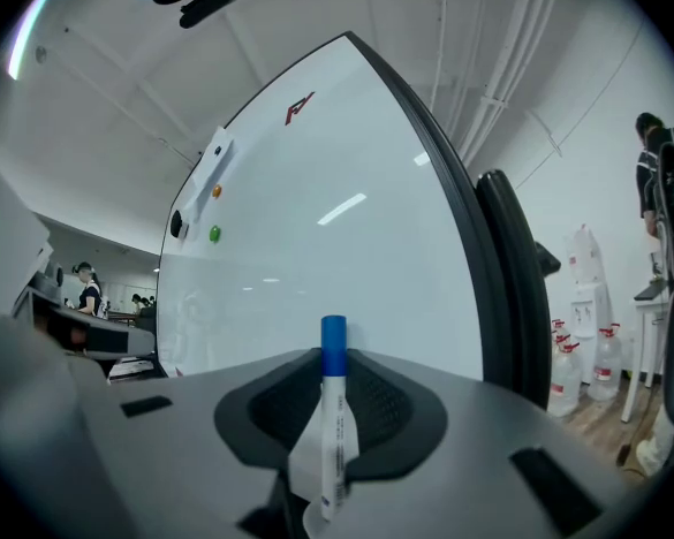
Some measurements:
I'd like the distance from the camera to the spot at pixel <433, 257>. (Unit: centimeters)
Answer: Approximately 10.4 cm.
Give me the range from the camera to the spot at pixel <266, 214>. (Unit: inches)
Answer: It's roughly 7.9 in from the lens.
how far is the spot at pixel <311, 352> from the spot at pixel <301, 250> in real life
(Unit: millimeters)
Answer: 93 mm
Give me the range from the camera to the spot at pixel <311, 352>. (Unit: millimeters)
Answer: Depth: 103 mm.
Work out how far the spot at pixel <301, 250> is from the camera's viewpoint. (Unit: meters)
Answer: I'd say 0.162 m.
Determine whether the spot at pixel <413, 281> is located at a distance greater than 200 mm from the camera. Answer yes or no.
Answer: No
